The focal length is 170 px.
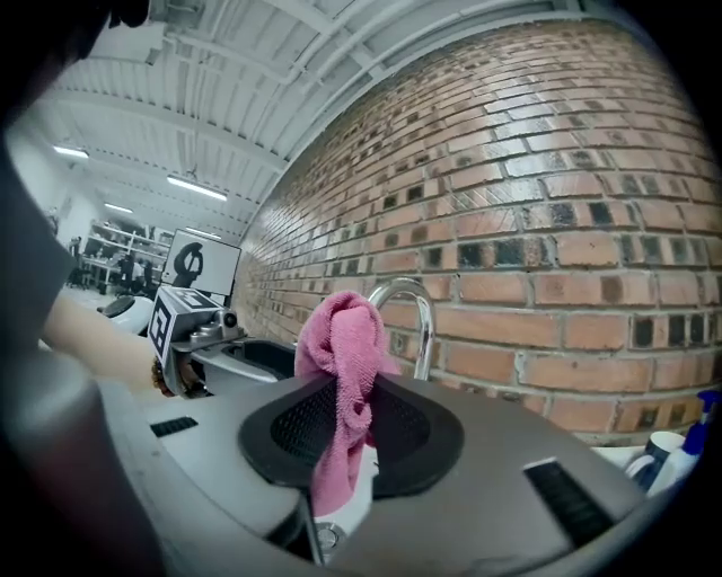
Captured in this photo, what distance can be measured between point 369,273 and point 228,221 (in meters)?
4.87

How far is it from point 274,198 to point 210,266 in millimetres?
1734

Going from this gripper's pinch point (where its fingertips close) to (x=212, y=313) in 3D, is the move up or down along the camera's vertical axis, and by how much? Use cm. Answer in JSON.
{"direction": "up", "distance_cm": 2.0}

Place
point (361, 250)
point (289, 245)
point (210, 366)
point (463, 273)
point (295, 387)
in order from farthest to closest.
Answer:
point (289, 245)
point (361, 250)
point (463, 273)
point (210, 366)
point (295, 387)

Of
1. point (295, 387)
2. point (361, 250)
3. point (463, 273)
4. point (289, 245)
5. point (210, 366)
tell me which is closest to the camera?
point (295, 387)

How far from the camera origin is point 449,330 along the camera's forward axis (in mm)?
279

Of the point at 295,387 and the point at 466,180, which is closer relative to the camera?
the point at 295,387

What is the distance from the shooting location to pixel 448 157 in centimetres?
33.1

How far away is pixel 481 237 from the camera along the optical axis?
0.27 meters

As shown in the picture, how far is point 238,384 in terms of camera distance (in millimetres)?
116

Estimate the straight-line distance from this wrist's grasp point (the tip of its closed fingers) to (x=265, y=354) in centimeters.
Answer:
12.1

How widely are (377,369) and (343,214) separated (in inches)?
23.51

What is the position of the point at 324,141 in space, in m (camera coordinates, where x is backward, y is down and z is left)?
(-1.023, -1.069, 0.241)

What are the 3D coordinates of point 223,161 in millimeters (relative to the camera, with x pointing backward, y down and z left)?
(-1882, -1937, 2071)

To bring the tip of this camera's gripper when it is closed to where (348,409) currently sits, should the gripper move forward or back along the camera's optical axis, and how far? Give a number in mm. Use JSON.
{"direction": "back", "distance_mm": 19}

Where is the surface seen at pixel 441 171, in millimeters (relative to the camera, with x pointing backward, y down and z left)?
(-342, -277, -205)

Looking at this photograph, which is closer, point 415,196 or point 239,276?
point 415,196

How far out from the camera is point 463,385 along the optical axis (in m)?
0.24

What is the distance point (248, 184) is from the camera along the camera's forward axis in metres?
2.51

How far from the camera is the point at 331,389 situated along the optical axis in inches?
3.40

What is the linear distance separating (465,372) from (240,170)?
11.456ft

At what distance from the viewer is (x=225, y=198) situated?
2.32 meters

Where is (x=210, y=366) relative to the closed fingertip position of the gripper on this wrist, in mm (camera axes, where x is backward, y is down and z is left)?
(-6, 18, 121)

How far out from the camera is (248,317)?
140.8 centimetres

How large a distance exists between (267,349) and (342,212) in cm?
55.7

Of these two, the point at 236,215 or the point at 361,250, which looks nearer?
the point at 361,250

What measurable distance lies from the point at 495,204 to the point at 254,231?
110.93 inches
